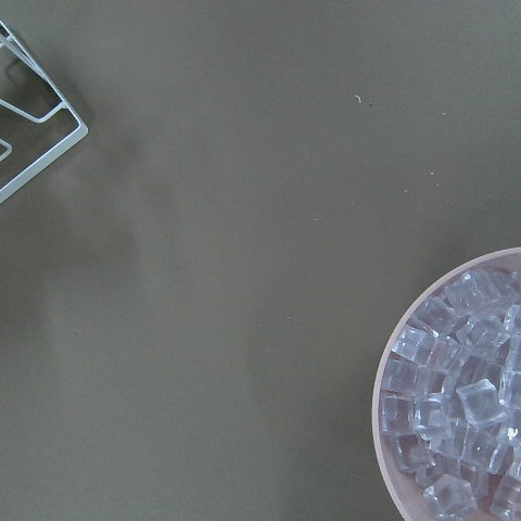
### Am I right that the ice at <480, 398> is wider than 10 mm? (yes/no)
Yes

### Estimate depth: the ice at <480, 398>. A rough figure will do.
Close to 323 mm.

